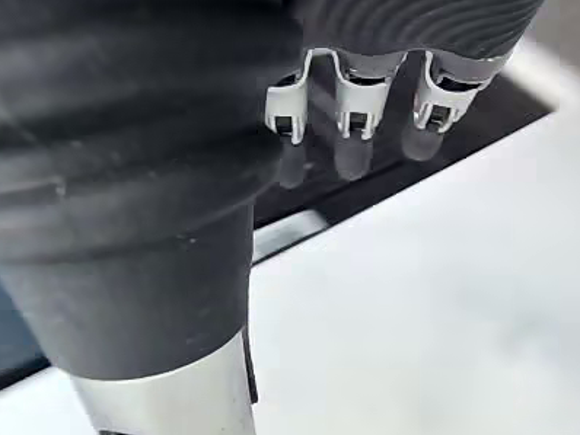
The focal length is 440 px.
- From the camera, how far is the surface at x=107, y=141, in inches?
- Around 2 in.
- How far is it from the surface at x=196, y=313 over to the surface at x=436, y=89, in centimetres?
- Around 11 cm.
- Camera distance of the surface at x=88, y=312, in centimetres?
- Around 5 cm.
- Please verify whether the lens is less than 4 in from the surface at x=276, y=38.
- Yes.
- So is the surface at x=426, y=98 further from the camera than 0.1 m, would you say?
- Yes.
